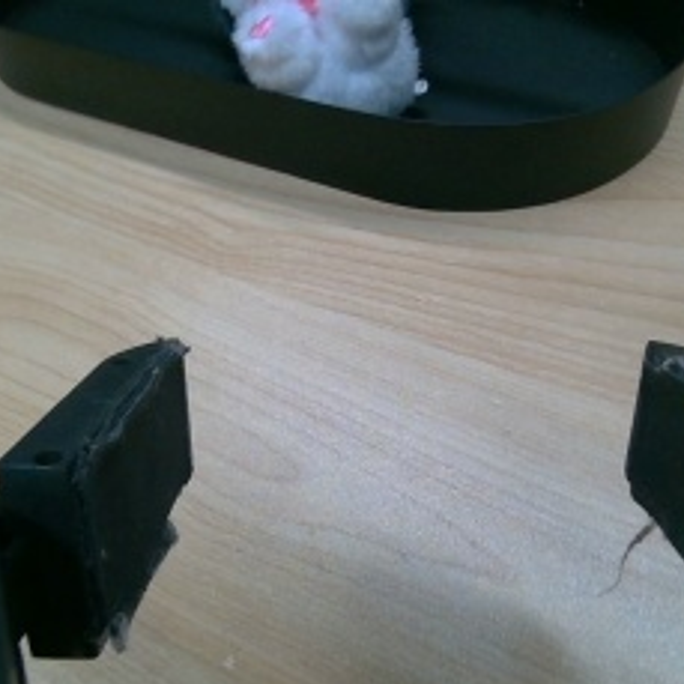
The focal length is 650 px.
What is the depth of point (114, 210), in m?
0.208
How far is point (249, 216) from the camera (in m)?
0.203
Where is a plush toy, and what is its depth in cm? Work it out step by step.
Position in the image: (330, 52)
Endpoints: (240, 56), (416, 56)
Size in the image = 416 - 240 = 176 px
True size ≈ 5.8 cm
Distance = focal length × true size / size in the image = 650 × 5.8 / 176 = 21.4 cm
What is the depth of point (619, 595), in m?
0.126
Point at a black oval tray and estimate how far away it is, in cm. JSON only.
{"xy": [554, 73], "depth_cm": 24.2}
